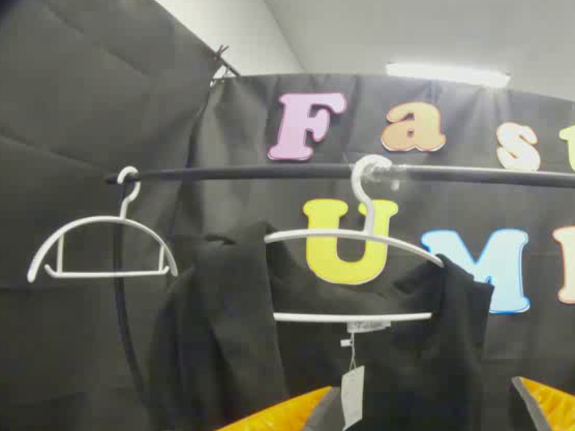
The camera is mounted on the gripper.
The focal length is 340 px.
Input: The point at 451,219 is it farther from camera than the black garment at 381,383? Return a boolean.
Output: True
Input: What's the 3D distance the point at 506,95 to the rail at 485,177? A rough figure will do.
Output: It's about 1058 millimetres.
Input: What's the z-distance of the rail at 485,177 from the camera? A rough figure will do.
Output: It's 332 millimetres away.
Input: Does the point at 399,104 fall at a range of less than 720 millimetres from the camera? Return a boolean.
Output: False
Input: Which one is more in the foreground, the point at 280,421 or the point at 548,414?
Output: The point at 548,414 is nearer.
